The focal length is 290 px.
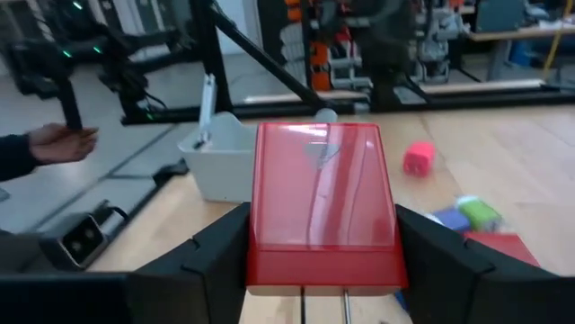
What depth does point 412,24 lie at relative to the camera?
1.313 feet

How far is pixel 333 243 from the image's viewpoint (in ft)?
0.28

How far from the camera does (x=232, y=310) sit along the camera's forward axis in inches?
3.06

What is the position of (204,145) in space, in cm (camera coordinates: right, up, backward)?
(-12.3, 2.7, -42.0)

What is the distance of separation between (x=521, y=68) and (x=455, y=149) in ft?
10.78

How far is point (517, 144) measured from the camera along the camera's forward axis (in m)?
0.44

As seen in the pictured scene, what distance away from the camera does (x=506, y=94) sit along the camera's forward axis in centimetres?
57.6

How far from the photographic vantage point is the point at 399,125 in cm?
54.6

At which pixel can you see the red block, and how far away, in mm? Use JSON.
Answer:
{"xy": [323, 193], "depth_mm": 92}

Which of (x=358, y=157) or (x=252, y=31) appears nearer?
(x=358, y=157)

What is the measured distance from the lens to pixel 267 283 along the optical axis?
0.267ft

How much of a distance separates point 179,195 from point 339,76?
6.550 ft

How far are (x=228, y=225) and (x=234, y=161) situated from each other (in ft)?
0.88

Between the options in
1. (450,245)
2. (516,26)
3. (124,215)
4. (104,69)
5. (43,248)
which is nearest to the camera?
(450,245)

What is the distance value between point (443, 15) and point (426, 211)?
6.404 ft

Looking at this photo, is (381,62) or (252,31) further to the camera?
(252,31)

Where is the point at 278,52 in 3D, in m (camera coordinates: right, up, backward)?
(-0.124, 1.236, -3.225)

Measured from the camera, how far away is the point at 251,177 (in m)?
0.35
